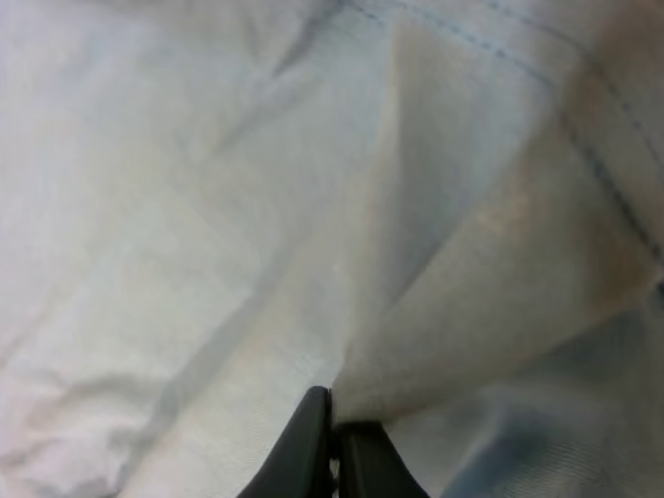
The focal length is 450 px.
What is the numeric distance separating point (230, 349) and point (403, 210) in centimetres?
8.0

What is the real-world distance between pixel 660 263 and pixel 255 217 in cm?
9.9

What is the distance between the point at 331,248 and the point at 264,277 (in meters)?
0.026

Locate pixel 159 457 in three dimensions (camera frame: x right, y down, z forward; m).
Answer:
(-0.074, 0.089, 0.192)

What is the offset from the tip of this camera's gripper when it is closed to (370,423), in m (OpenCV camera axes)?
(0.006, -0.006, -0.021)

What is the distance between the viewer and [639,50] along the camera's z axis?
0.079 meters

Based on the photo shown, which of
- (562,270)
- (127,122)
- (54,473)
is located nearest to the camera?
(562,270)

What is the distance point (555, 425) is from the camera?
10.6 centimetres

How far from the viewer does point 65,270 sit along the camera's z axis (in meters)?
0.185

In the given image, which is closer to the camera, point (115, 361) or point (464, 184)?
point (464, 184)

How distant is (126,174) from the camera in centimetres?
15.1

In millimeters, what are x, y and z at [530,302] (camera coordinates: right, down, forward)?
(45, 12, 100)

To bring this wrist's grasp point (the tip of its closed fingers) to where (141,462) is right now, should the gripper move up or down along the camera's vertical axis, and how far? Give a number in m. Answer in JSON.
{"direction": "down", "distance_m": 0.062}

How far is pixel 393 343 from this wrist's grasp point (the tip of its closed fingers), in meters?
0.032

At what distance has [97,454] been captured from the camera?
0.220 meters

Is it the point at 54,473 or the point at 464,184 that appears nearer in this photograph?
the point at 464,184

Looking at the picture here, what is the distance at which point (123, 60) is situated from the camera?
13.6 centimetres

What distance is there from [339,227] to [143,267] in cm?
8.2

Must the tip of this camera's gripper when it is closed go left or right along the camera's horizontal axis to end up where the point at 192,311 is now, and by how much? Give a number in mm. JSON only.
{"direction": "left", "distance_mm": 48}

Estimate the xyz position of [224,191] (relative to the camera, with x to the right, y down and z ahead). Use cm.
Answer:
(-3.2, -1.7, 13.4)

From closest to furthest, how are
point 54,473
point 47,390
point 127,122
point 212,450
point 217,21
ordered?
point 217,21
point 127,122
point 212,450
point 47,390
point 54,473

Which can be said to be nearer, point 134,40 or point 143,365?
point 134,40

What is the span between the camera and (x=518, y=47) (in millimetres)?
89

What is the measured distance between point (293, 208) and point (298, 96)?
30 mm

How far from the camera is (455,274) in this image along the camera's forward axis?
0.354 feet

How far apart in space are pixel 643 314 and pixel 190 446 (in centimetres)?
16.3

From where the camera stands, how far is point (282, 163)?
0.123 meters
